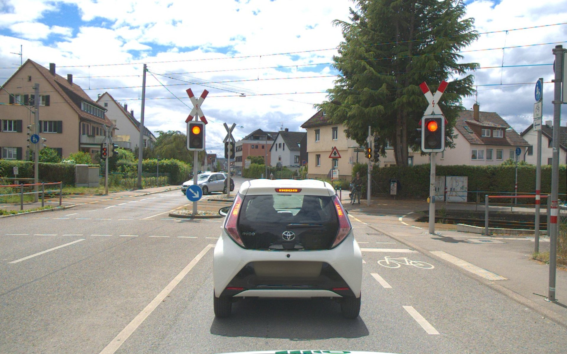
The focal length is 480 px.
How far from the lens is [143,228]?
13.3 m

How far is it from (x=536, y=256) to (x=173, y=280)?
6738 mm

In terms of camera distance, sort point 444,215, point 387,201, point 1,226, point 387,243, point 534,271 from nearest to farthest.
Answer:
point 534,271
point 387,243
point 1,226
point 444,215
point 387,201

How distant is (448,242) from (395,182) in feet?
53.7

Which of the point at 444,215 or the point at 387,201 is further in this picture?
the point at 387,201

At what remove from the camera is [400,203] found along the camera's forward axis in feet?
85.4

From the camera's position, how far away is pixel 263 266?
4.89 metres

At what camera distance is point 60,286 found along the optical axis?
21.4 feet

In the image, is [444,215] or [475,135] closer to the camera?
[444,215]

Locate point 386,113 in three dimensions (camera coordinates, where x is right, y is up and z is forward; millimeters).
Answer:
(5472, 3248, 26549)

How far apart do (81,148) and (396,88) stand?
41.0 meters

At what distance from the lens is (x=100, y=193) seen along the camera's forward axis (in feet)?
101

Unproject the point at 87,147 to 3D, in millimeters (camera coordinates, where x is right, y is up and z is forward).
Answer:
(-22787, 2896, 54275)

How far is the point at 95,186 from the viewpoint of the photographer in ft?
111

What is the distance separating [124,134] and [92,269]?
7665 cm

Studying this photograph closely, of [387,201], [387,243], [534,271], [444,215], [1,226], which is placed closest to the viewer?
[534,271]

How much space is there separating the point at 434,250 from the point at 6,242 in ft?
31.0

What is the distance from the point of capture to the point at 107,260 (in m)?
8.42

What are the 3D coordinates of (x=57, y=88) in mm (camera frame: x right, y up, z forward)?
(-26232, 9337, 54220)

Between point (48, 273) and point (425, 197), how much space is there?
23239mm

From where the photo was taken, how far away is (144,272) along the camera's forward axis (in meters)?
7.41

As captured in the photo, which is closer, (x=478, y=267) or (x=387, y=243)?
(x=478, y=267)

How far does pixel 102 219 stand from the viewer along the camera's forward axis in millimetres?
15684
